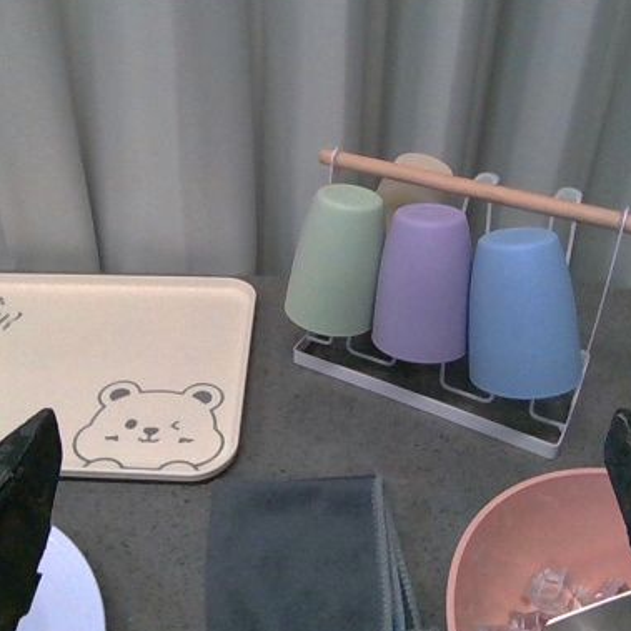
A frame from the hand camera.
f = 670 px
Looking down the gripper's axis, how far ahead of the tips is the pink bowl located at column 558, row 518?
16.9 cm
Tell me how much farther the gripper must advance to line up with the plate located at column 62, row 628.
14.0 cm
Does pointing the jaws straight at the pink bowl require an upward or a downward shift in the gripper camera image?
Down
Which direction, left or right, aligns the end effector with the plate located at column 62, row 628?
Left
